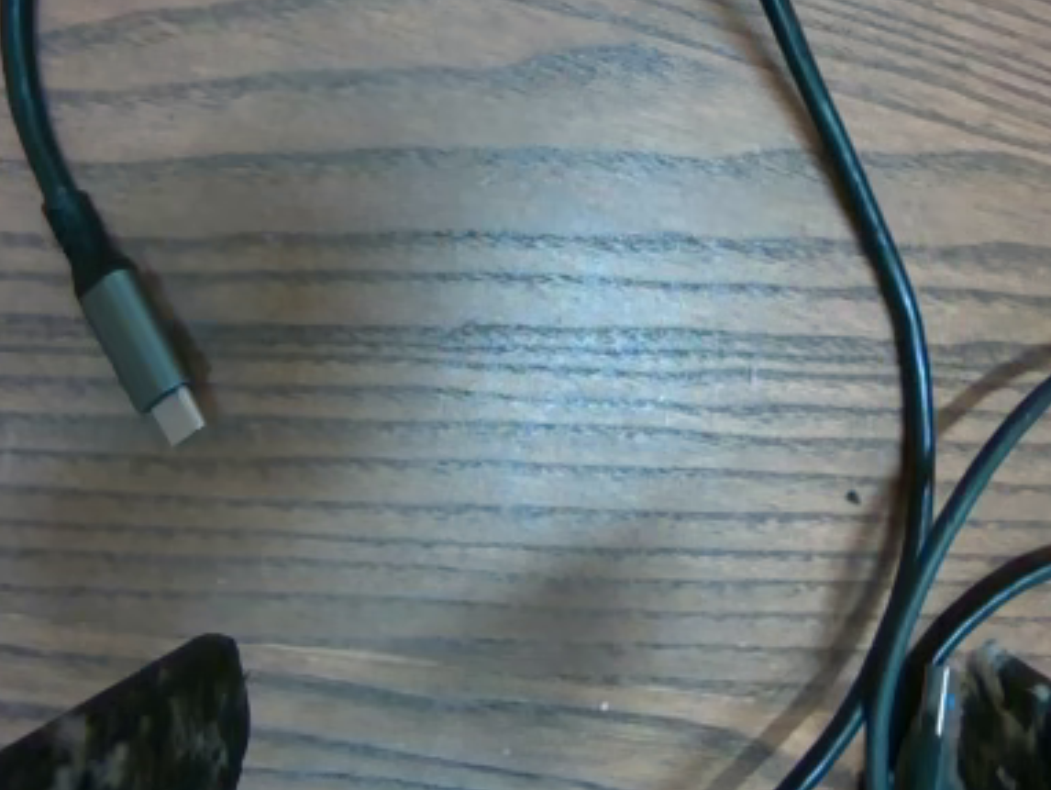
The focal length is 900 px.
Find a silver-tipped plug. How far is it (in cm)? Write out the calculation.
Location: (114, 304)
Endpoints: (102, 280), (184, 436)
Apparent size = √((184 − 102)² + (436 − 280)²) = 176 px
Actual size ≈ 2.7 cm
Depth = focal length × actual size ÷ apparent size = 900 × 2.7 ÷ 176 = 13.8 cm
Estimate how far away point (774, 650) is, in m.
0.175
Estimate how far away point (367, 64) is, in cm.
15.6
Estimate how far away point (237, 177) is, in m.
0.151
